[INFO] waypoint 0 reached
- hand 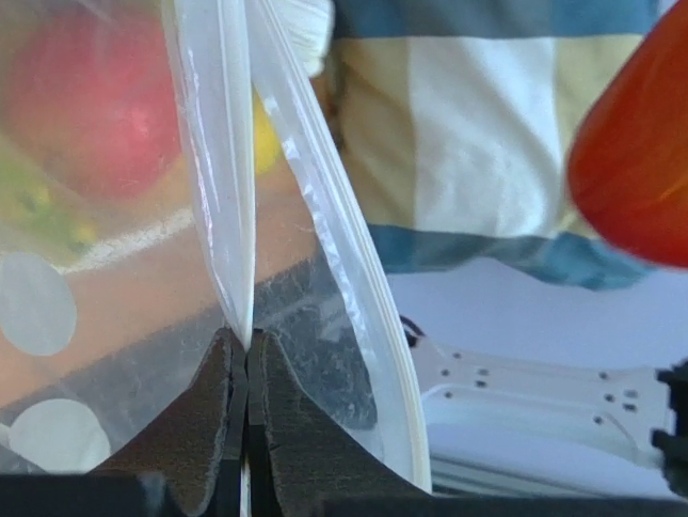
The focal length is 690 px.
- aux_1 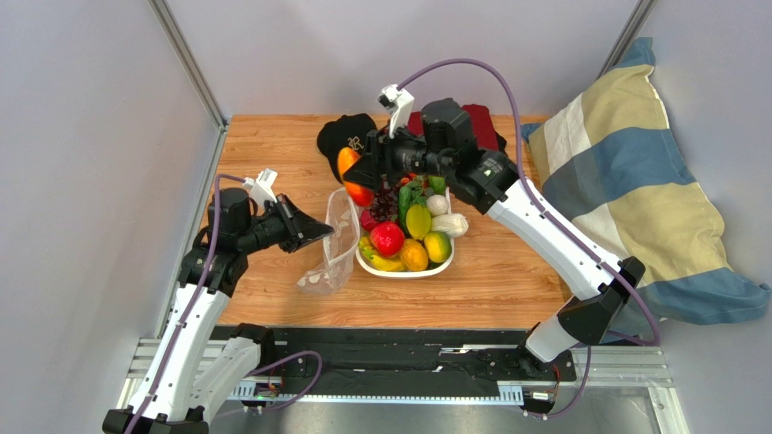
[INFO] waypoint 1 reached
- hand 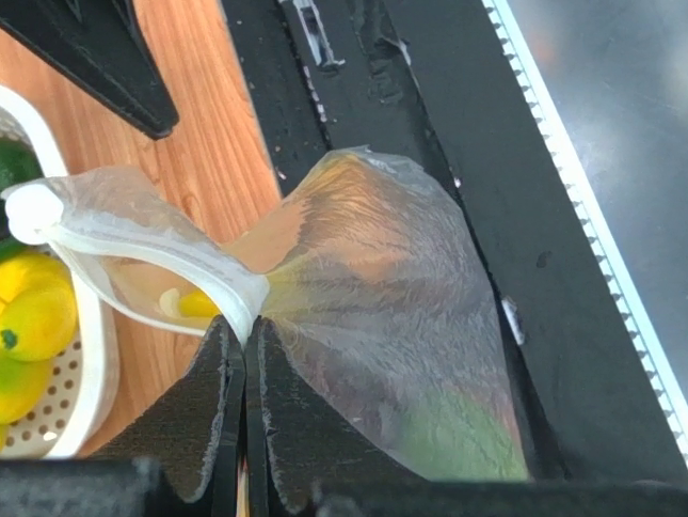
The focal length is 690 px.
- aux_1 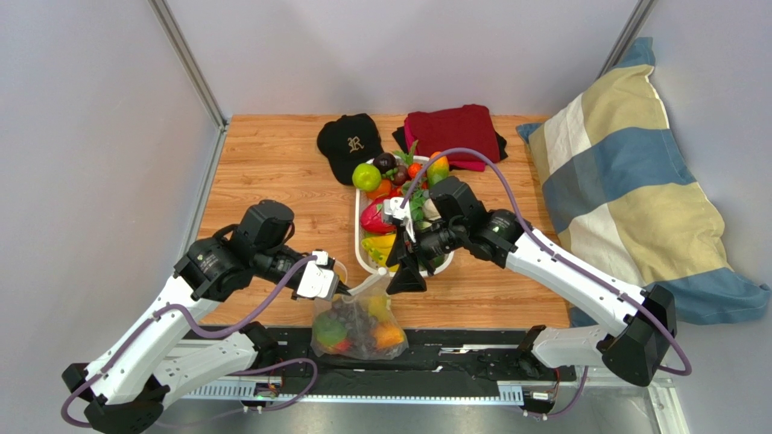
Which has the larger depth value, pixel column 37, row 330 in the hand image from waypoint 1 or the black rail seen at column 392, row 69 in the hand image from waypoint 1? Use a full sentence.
Looking at pixel column 37, row 330 in the hand image from waypoint 1 and the black rail seen at column 392, row 69 in the hand image from waypoint 1, the one further back is the black rail seen at column 392, row 69 in the hand image from waypoint 1.
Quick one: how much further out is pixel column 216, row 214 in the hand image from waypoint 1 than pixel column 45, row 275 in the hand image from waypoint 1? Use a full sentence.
Behind pixel column 45, row 275 in the hand image from waypoint 1, at a greater camera distance, sits pixel column 216, row 214 in the hand image from waypoint 1, by 2.9 in.
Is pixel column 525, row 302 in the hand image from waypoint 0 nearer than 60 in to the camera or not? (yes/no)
yes
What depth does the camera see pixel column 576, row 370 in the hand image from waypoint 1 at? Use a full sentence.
Seen from the camera, pixel column 576, row 370 in the hand image from waypoint 1 lies at a depth of 15.3 in.
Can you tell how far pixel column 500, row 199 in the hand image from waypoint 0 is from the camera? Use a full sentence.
Looking through the camera, pixel column 500, row 199 in the hand image from waypoint 0 is about 27.4 in away.
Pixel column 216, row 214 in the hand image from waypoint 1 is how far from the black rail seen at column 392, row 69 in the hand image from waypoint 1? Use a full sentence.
The straight-line distance between the black rail seen at column 392, row 69 in the hand image from waypoint 1 and pixel column 216, row 214 in the hand image from waypoint 1 is 5.6 in.
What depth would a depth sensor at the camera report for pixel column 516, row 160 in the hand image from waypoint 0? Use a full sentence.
From the lens, pixel column 516, row 160 in the hand image from waypoint 0 is about 27.0 in away.
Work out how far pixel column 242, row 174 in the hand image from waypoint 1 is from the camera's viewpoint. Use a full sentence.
Pixel column 242, row 174 in the hand image from waypoint 1 has a depth from the camera of 17.1 in.
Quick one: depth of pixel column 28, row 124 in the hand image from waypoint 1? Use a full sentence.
Relative to the camera, pixel column 28, row 124 in the hand image from waypoint 1 sits at a depth of 14.1 in.
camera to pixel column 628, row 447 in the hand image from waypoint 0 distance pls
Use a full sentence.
The z-distance from the camera to pixel column 628, row 447 in the hand image from waypoint 0 is 20.1 in.
